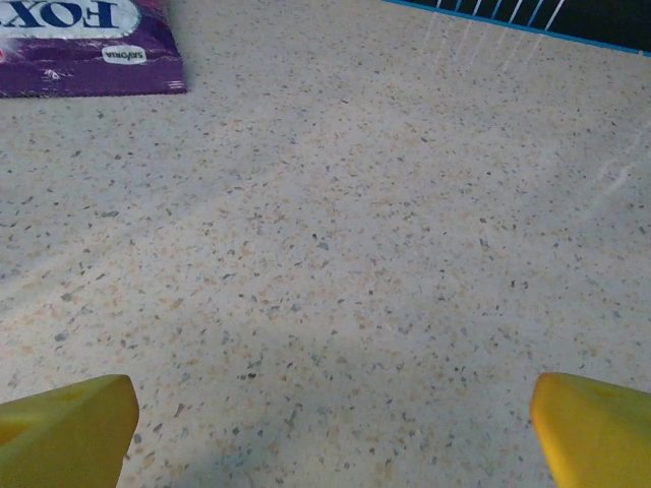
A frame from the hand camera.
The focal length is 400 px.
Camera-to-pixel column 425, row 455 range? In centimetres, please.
About 14.4cm.

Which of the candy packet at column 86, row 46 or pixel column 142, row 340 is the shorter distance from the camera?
Pixel column 142, row 340, I think.

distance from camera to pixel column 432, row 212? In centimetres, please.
Its depth is about 21.3cm.

